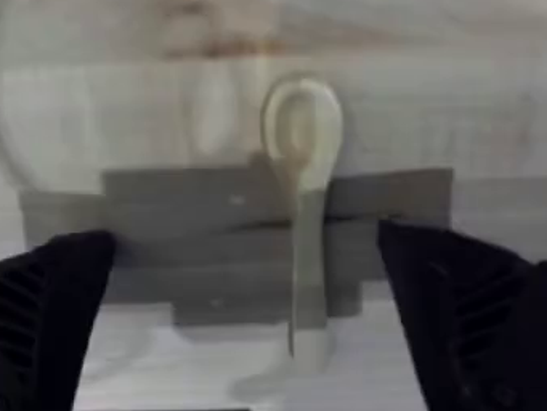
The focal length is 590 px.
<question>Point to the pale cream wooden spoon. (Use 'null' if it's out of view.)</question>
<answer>(302, 201)</answer>
